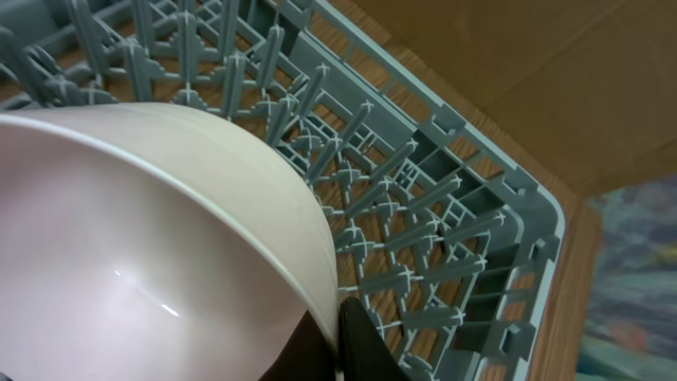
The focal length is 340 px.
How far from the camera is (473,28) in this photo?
1.419ft

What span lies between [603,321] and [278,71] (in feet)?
2.57

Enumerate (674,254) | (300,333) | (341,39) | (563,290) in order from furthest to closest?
(674,254)
(563,290)
(341,39)
(300,333)

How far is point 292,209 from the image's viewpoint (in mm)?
89

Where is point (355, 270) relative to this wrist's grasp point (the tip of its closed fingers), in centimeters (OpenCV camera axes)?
(2.0, 4.2, 23.1)

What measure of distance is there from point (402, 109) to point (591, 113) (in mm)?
262

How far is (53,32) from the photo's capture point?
29.1cm

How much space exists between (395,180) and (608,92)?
0.914 ft

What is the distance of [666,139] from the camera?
404 mm

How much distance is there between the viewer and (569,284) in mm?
440

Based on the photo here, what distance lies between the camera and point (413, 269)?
35.8 centimetres

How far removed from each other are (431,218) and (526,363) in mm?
157

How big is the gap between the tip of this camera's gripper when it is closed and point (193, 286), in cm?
7.2

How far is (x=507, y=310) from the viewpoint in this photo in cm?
30.6

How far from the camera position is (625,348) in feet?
2.32

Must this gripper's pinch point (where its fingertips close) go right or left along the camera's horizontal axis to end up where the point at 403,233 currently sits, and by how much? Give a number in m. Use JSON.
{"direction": "right", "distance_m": 0.065}

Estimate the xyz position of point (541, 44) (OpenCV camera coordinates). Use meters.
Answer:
(0.244, -0.171, 0.404)

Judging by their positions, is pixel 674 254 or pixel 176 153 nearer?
pixel 176 153

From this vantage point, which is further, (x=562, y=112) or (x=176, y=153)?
(x=562, y=112)

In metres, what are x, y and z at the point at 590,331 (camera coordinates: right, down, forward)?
(0.548, 0.306, 0.729)

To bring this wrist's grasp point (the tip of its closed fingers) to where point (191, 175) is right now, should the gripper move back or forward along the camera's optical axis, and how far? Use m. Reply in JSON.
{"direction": "back", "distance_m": 0.026}

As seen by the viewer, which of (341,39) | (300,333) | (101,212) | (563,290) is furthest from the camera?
(563,290)

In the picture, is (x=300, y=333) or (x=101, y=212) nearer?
(x=300, y=333)

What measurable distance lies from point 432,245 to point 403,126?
0.13 m

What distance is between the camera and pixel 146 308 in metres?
0.13

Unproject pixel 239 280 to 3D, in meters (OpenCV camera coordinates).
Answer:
(-0.038, 0.036, 0.136)
